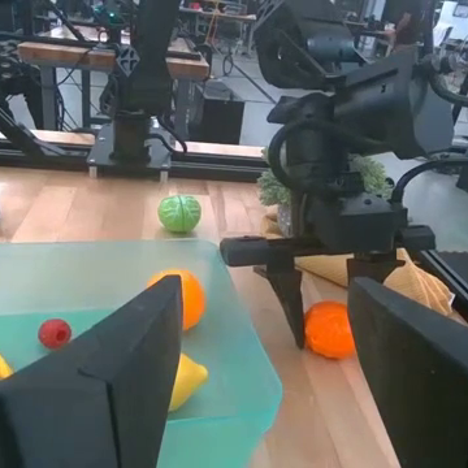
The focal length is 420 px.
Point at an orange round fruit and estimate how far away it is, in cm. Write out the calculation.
Pixel: (328, 332)
Edges: (322, 301), (333, 357)
Apparent size = √((333 - 322)² + (357 - 301)²) = 57 px
True size ≈ 4.8 cm
Distance = focal length × true size / apparent size = 420 × 4.8 / 57 = 35.4 cm
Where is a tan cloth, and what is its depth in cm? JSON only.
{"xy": [411, 281], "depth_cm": 42.8}
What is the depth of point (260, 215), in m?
0.594
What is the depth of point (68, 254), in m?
0.357
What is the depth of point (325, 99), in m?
0.339
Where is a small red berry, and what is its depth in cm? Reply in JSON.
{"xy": [56, 332], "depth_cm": 33.1}
